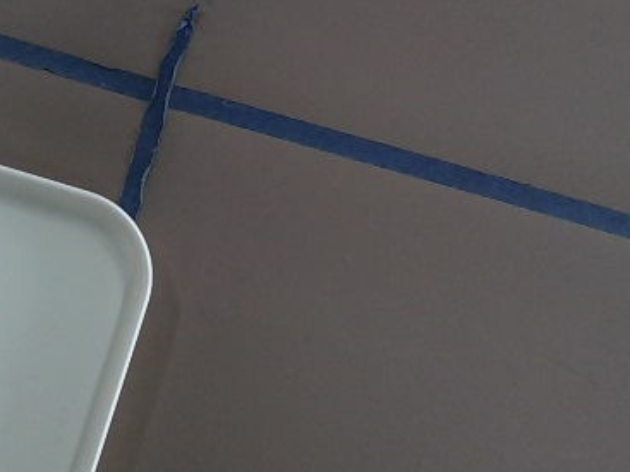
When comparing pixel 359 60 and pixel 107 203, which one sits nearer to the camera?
pixel 107 203

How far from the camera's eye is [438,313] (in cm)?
33.4

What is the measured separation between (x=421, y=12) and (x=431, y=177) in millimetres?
70

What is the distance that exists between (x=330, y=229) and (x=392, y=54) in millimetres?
79

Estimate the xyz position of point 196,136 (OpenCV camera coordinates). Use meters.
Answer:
(-0.049, -0.041, 0.327)

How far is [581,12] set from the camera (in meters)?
0.355

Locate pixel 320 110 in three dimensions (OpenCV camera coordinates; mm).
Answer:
(2, -52, 335)

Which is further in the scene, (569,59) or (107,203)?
(569,59)

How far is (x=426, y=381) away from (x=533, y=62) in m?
0.142

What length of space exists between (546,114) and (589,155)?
2.5 centimetres

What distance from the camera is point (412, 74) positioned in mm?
342

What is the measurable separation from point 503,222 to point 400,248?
0.146 feet

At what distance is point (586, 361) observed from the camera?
341mm

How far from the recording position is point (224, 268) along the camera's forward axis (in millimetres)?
324

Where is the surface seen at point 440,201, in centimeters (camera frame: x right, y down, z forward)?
(5.2, -1.4, 33.9)

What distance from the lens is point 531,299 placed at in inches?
13.40

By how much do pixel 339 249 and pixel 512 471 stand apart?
11.4cm

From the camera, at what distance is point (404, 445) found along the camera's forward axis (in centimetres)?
32.8

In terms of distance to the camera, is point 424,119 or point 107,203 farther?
point 424,119

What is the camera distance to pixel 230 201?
327 millimetres

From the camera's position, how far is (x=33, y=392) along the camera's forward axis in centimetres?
30.6
